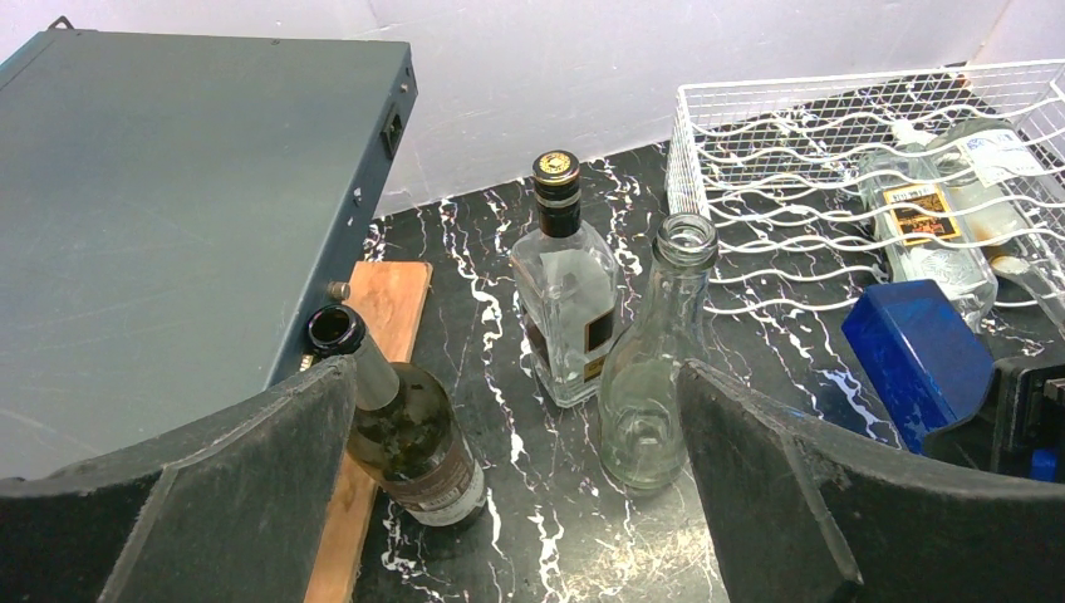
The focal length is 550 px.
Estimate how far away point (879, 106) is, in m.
0.729
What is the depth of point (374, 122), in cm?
33.4
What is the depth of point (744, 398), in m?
0.110
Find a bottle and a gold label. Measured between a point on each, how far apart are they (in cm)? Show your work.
Bottle: at (564, 263), depth ≈ 37.8 cm
Gold label: at (922, 195), depth ≈ 53.4 cm
Difference across the image ≈ 37.7 cm
Depth difference = 53.4 - 37.8 = 15.6 cm
Distance = sqrt(difference across the image^2 + depth difference^2) = sqrt(37.7^2 + 15.6^2) = 40.8 cm
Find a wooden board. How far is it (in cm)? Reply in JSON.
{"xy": [389, 283], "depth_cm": 63.3}
